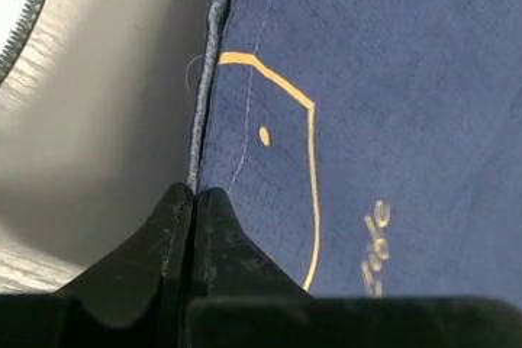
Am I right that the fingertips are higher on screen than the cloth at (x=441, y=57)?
no
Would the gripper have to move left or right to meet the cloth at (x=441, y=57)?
right
